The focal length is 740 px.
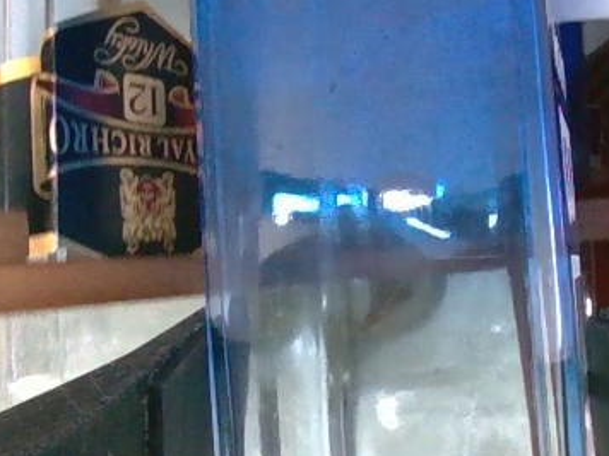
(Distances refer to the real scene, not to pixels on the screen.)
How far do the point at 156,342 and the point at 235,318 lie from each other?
1.3 cm

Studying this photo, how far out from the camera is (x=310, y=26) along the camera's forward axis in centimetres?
12.6

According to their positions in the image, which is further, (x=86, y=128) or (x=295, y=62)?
(x=86, y=128)

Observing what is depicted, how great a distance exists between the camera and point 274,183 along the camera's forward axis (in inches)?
4.94

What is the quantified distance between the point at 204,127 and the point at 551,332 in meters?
0.068

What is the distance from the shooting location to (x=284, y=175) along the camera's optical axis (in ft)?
0.411

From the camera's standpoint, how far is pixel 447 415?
0.120m

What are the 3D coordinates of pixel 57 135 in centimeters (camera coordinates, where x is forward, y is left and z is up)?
(17.9, 5.4, 2.1)

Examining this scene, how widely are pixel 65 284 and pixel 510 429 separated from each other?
82 millimetres

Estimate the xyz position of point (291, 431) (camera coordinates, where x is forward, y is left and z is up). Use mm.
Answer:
(123, 2, -33)

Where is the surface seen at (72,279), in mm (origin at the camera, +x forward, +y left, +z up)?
(142, 40, -9)

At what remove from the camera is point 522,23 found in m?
0.122

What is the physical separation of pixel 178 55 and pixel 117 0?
2.0 centimetres

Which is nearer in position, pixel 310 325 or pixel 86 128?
pixel 310 325

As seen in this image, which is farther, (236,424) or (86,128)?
(86,128)

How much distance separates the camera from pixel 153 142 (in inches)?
7.78

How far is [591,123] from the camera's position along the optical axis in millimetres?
190

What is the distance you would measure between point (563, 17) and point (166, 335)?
0.132 m

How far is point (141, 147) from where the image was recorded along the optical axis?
195 mm

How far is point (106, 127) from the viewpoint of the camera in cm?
18.8

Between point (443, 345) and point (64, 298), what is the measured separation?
68 mm
